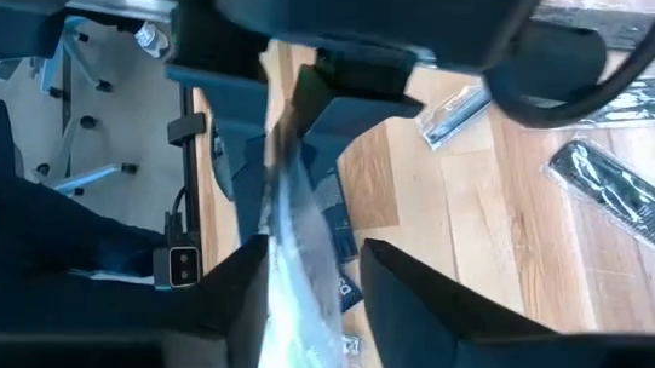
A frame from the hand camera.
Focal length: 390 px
The fingertips would come level with the black comb after a forward move of 169 mm.
The lateral move that lines the hand up with the black comb is 244 mm to the right.
